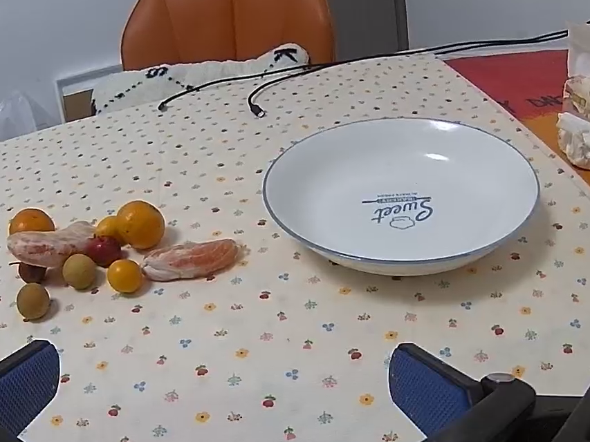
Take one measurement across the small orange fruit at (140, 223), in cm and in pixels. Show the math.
Actual size ≈ 3.5 cm
Edge pixels: (124, 240), (156, 208)
Size in the image = √((156 - 124)² + (240 - 208)²) = 45 px
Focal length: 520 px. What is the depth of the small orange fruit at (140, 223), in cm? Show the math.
Depth = focal length × actual size / size in the image = 520 × 3.5 / 45 = 40.4 cm
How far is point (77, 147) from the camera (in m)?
0.63
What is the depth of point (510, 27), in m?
1.14
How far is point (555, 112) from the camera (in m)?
0.48
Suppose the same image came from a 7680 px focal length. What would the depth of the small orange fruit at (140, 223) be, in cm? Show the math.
Depth = focal length × actual size / size in the image = 7680 × 3.5 / 45 = 597.3 cm
